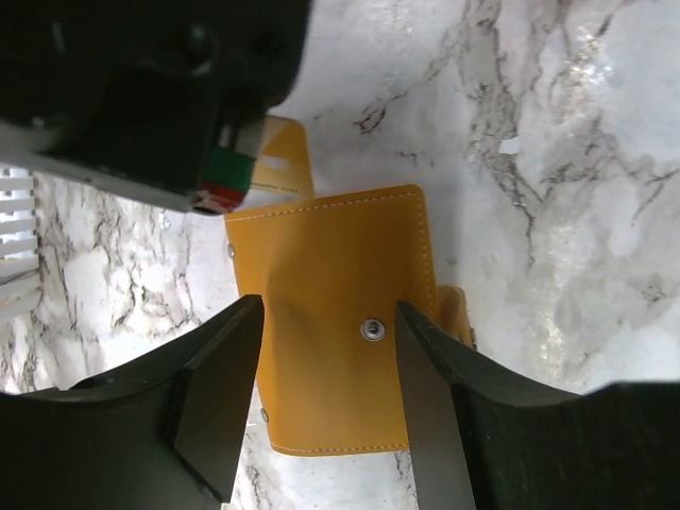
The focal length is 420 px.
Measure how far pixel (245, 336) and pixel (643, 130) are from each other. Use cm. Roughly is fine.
I'd say 15 centimetres.
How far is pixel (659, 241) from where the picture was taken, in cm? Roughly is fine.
14 centimetres or so.
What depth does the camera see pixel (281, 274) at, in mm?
Roughly 157 millimetres from the viewpoint.
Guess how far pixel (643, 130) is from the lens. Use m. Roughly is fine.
It's 0.14 metres away.
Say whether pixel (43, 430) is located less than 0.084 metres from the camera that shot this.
Yes.
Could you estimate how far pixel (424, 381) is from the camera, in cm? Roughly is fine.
Its depth is about 10 centimetres.
